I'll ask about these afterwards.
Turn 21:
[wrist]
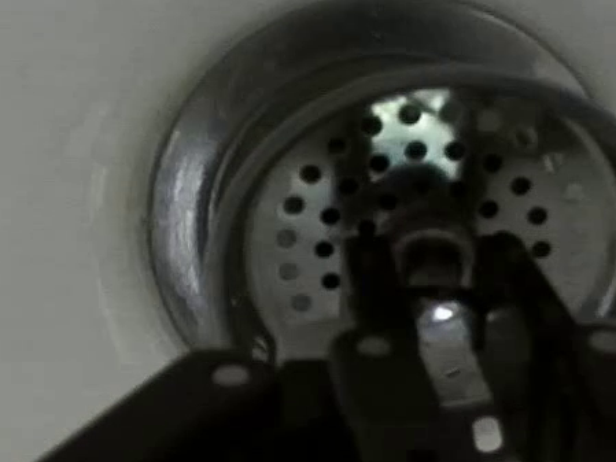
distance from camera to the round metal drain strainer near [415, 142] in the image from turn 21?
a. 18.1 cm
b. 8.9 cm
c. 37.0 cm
a. 18.1 cm
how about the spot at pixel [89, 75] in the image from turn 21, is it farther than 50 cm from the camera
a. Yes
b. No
b. No
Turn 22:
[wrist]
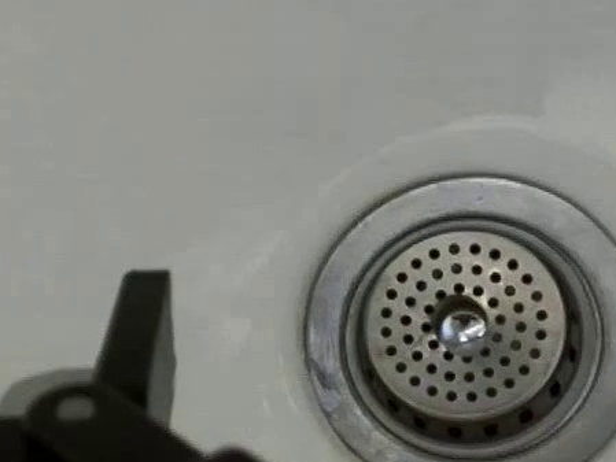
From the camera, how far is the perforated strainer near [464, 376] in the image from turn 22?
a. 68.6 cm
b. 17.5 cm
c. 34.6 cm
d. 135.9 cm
c. 34.6 cm
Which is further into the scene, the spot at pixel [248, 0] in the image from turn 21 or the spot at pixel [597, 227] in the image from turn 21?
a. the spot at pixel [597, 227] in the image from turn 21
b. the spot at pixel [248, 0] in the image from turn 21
b. the spot at pixel [248, 0] in the image from turn 21
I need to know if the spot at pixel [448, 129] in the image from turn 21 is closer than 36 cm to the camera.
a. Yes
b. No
a. Yes
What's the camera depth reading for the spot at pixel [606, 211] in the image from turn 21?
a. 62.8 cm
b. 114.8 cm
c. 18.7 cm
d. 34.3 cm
c. 18.7 cm
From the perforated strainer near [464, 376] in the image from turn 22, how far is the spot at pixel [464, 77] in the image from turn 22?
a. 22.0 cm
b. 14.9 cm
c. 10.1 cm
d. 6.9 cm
c. 10.1 cm
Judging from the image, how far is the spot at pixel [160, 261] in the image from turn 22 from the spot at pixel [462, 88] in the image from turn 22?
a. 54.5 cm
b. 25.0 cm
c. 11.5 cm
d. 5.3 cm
c. 11.5 cm
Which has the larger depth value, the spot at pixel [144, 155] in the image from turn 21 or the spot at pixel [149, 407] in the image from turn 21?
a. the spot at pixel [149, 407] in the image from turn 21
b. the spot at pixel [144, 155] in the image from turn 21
b. the spot at pixel [144, 155] in the image from turn 21
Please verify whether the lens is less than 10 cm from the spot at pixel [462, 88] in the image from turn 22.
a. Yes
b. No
b. No
